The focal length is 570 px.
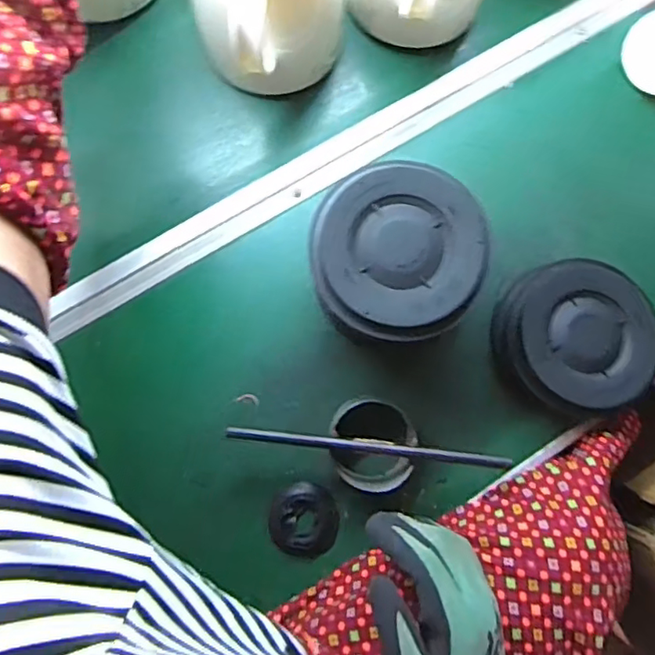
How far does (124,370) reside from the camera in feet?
1.845

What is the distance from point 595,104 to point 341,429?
1.458ft

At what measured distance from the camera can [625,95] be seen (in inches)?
23.67

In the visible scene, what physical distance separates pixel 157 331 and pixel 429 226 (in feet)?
0.956

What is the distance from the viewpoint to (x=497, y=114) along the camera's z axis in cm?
59.7

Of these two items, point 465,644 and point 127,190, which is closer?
point 465,644

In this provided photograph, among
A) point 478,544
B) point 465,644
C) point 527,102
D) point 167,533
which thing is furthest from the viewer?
point 527,102

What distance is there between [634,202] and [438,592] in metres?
0.427

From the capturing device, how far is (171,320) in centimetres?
57.8

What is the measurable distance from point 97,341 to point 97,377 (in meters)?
0.033

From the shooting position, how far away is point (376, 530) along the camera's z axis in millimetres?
444

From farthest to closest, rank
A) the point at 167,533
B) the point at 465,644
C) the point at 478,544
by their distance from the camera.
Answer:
the point at 167,533 > the point at 478,544 > the point at 465,644

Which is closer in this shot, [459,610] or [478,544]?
[459,610]

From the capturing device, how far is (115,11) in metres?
0.568

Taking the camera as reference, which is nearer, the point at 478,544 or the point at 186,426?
the point at 478,544

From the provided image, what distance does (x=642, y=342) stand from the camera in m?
0.540

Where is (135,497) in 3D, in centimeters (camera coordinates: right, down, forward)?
(-17.3, 14.8, 55.0)

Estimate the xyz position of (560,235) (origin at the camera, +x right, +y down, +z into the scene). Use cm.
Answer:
(24.1, -9.7, 58.2)

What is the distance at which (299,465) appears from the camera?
22.63 inches

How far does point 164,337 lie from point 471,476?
1.062ft

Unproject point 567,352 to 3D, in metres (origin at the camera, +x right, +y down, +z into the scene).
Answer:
(0.222, 0.021, 0.537)

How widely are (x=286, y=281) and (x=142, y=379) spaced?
16.6 centimetres

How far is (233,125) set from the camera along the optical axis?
2.021 ft
